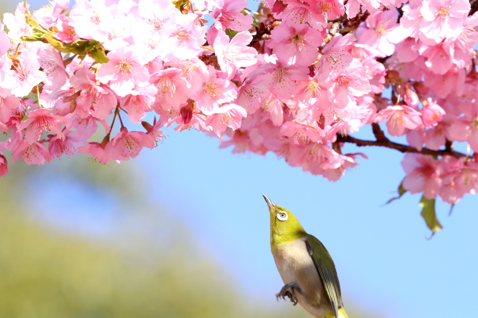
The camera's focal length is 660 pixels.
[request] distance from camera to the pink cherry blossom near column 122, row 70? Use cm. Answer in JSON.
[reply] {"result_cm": 42.9}
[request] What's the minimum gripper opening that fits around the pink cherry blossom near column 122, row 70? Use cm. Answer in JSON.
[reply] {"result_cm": 2.8}
